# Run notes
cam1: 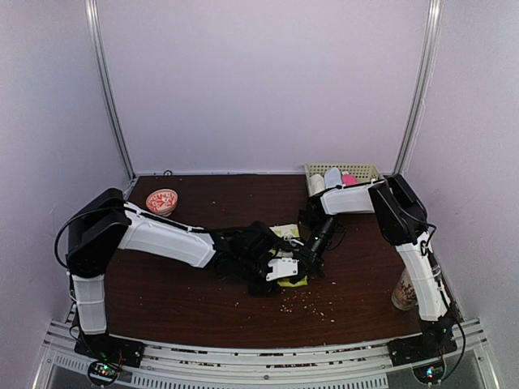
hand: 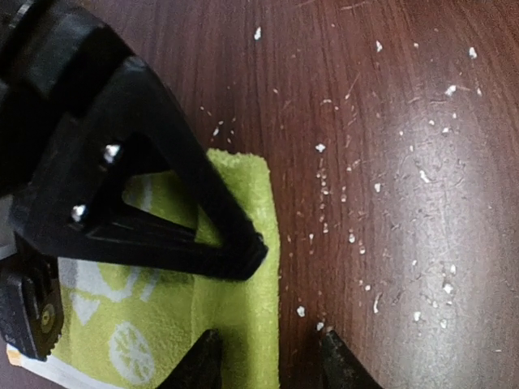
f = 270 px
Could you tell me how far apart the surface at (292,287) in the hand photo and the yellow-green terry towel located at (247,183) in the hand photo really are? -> 46 millimeters
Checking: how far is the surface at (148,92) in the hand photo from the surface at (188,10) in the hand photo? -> 133 millimeters
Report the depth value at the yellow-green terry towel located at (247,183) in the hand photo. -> 102 millimeters
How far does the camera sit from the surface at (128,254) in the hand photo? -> 78 millimeters
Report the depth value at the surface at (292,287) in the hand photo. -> 107 millimeters
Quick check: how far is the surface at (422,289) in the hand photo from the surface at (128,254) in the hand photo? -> 109 millimeters
